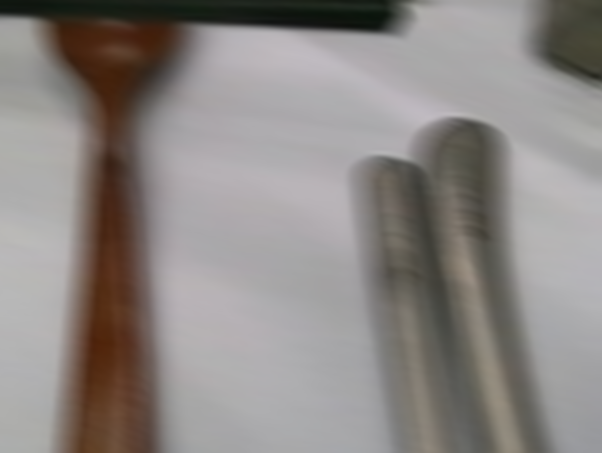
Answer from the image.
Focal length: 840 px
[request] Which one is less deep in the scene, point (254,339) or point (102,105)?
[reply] Point (254,339)
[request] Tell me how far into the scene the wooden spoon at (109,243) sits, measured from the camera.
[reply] 0.182 m
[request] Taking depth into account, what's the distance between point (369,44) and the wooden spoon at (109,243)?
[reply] 0.099 m
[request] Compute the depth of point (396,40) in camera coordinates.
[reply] 0.237 m
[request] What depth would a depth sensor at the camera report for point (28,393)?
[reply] 0.168 m
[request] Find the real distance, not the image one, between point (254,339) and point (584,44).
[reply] 0.115 m
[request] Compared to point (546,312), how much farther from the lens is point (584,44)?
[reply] 0.040 m
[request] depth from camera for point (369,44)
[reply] 0.236 m
